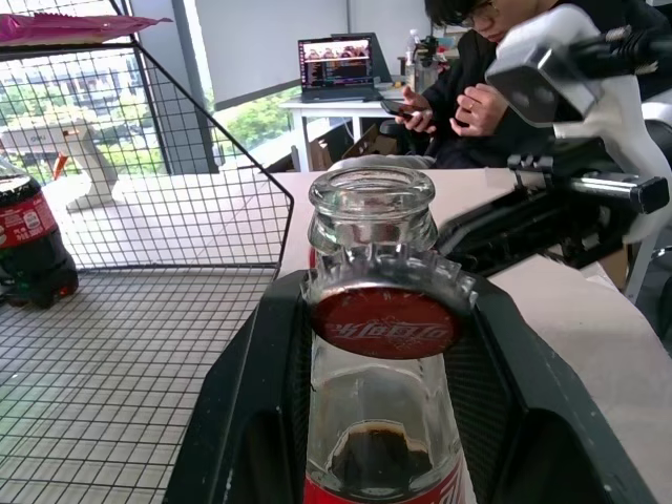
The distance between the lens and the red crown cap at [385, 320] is 7.4cm.
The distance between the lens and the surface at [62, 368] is 27.9cm.
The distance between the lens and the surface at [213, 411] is 5.9cm.
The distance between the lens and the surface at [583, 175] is 16.8cm.
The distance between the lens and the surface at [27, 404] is 25.3cm.
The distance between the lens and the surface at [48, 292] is 33.6cm.
